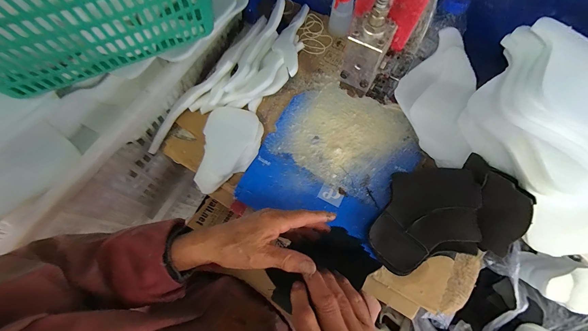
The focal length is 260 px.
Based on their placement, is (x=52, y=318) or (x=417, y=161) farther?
(x=417, y=161)

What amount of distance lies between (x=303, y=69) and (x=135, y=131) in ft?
1.235

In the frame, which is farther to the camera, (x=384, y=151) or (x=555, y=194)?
(x=384, y=151)

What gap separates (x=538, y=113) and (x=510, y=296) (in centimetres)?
50.7

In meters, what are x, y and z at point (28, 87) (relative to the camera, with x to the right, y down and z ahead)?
(-0.393, -0.115, 0.380)

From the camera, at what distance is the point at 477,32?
0.477 m

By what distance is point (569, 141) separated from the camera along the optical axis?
323 mm

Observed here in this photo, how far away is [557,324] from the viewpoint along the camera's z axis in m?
0.609

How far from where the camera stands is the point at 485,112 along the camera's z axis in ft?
1.306

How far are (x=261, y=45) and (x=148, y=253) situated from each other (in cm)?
46.2

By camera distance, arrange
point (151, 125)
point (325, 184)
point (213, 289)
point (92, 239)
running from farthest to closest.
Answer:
point (151, 125) > point (325, 184) > point (213, 289) > point (92, 239)

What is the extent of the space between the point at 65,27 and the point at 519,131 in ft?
2.017

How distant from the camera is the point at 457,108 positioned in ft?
1.583

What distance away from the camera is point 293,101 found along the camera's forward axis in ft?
1.849

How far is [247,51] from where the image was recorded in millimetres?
570

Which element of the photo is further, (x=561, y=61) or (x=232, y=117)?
(x=232, y=117)

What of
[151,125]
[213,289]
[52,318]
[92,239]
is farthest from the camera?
[151,125]

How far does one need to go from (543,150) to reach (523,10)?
10.35 inches

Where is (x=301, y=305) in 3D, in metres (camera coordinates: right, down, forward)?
(0.008, 0.144, 0.266)

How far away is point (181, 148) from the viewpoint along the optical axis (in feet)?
1.729

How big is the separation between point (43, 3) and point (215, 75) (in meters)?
0.280

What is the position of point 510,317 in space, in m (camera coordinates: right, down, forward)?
(0.501, 0.351, 0.595)

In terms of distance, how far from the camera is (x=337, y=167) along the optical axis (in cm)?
51.8
